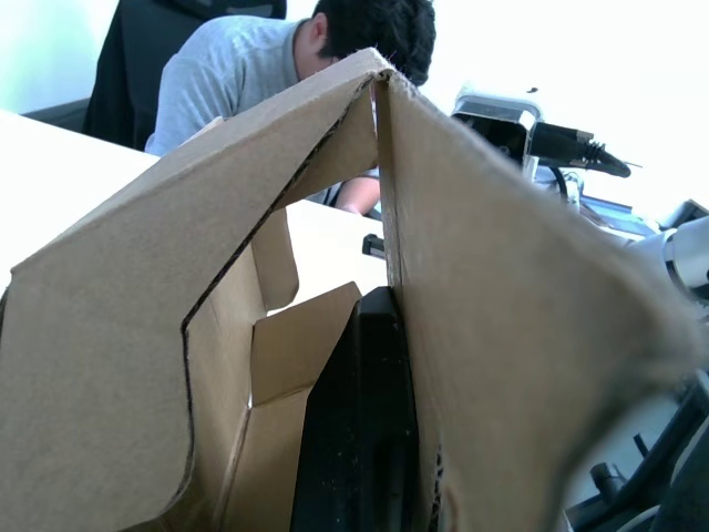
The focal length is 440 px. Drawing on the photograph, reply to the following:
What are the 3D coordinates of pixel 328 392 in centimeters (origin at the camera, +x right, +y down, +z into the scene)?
(-0.4, 1.9, 6.6)

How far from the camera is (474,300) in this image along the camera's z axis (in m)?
0.05

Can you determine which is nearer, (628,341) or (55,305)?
(628,341)

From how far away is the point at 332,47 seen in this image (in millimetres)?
813

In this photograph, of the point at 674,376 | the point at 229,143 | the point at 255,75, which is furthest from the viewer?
the point at 255,75

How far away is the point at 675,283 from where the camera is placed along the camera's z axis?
318 millimetres

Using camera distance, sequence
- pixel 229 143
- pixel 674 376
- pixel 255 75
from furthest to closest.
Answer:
1. pixel 255 75
2. pixel 229 143
3. pixel 674 376

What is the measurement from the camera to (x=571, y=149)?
0.674ft

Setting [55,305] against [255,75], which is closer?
[55,305]

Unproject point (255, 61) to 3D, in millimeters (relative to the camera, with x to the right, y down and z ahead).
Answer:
(-191, -387, 829)

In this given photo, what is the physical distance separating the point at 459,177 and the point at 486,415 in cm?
2.8

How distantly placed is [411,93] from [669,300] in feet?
0.14

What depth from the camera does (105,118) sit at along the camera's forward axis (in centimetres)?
98.1

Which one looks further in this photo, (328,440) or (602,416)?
(328,440)

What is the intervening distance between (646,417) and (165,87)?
3.012 ft

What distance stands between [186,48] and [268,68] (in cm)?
15.1

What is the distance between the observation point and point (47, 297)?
5.7 centimetres

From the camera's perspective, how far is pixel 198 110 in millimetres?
804

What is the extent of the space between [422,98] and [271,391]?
92 mm

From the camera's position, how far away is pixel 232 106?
2.720 ft

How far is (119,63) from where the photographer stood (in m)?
0.95

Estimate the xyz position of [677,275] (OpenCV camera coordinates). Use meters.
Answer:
(0.236, 0.008, 0.316)

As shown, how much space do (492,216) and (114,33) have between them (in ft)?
3.73
